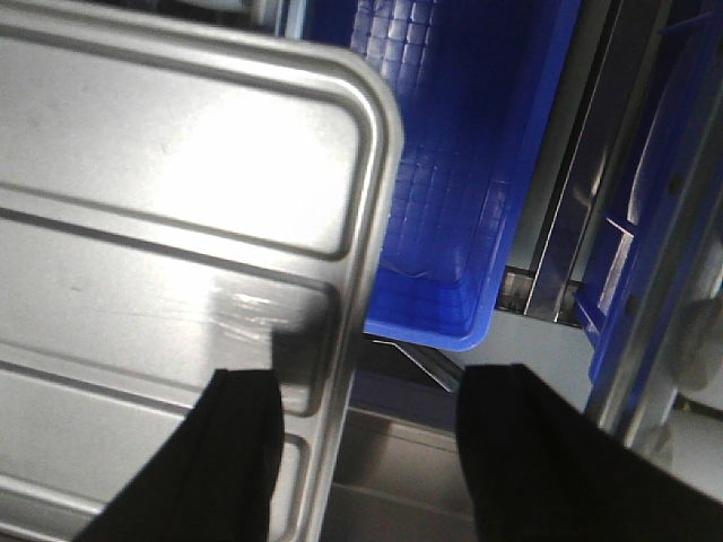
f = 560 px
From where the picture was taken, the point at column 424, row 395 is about 9.0 in away.
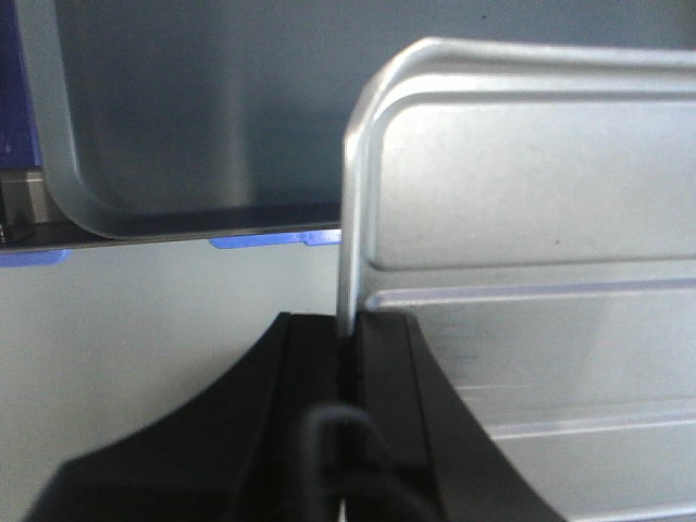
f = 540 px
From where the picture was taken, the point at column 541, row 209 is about 5.9 in away.
